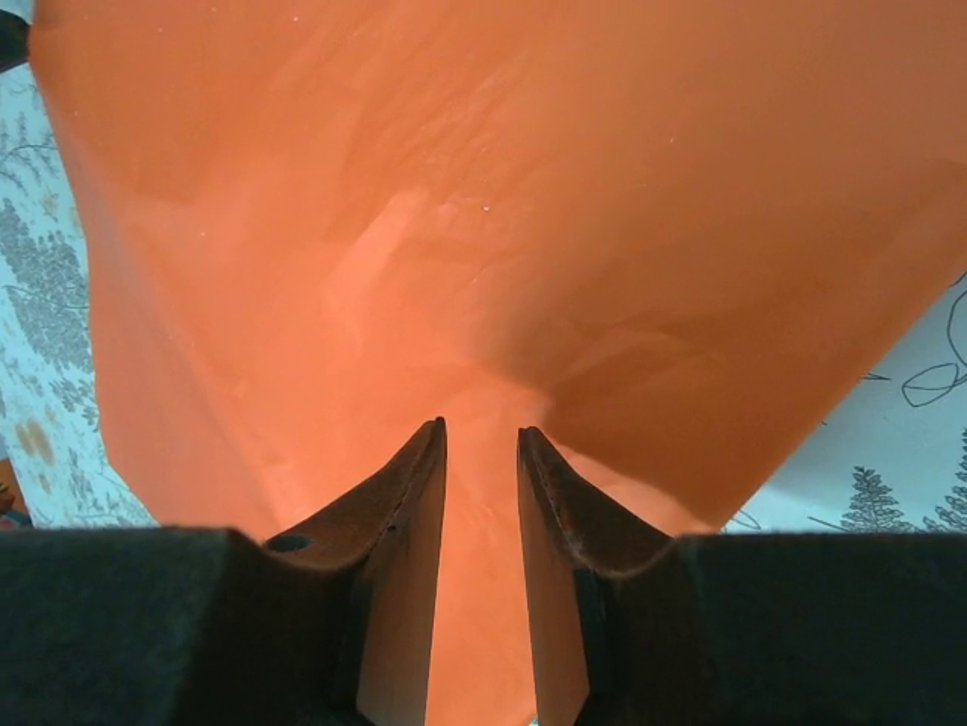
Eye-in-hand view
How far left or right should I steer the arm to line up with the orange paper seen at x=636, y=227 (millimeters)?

Approximately 33 millimeters to the right.

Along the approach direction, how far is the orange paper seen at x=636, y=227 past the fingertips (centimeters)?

1.9 centimeters ahead.

